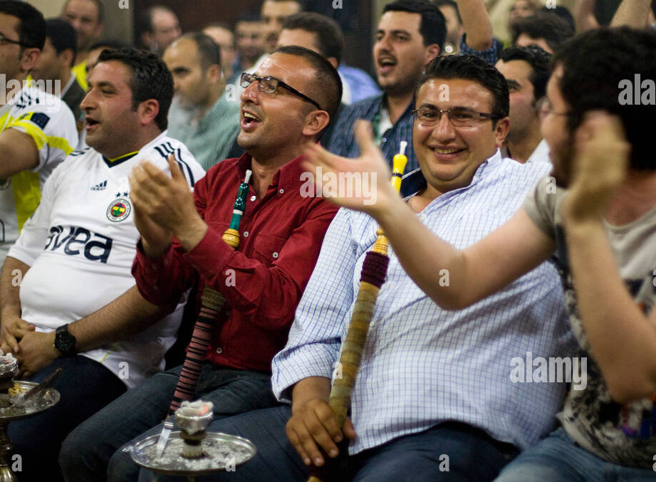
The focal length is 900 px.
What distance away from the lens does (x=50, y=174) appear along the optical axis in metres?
2.68

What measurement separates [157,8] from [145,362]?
373 centimetres

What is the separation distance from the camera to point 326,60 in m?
2.36

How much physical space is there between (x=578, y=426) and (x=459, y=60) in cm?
85

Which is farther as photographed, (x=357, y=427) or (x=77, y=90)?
(x=77, y=90)

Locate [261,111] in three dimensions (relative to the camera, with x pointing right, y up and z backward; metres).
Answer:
(-0.17, 0.32, -2.22)

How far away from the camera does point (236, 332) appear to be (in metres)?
2.10

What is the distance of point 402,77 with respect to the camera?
10.5ft

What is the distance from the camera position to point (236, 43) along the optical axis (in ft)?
17.5

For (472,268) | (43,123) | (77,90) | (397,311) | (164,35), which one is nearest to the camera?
(472,268)

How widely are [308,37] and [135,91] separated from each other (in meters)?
1.11

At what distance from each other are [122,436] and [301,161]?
2.52 feet

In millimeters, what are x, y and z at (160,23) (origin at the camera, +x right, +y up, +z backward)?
(-1016, 1319, -5435)

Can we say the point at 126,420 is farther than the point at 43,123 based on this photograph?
No

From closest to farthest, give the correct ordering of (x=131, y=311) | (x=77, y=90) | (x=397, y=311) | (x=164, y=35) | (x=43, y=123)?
(x=397, y=311) → (x=131, y=311) → (x=43, y=123) → (x=77, y=90) → (x=164, y=35)

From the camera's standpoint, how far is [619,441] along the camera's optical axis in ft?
4.85

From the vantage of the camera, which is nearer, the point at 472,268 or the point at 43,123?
the point at 472,268

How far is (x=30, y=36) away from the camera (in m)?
2.95

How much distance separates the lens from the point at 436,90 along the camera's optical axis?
1.98 m

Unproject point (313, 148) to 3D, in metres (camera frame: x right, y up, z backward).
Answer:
(-0.03, 0.16, -1.58)

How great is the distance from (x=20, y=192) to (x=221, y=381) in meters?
1.10

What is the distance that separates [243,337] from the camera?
2098mm

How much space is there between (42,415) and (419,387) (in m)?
0.99
